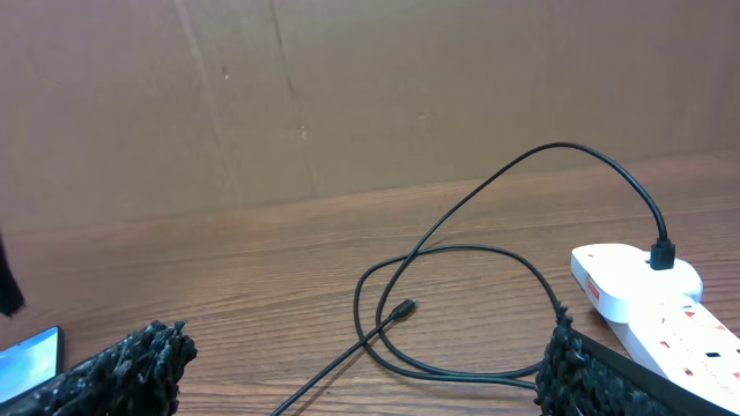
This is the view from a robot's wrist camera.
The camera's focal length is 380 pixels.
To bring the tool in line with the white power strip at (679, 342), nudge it right.
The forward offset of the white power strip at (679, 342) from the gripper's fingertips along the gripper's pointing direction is 4.8 in.
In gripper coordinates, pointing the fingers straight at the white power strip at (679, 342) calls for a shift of 8.4 in to the right and 4.7 in down.
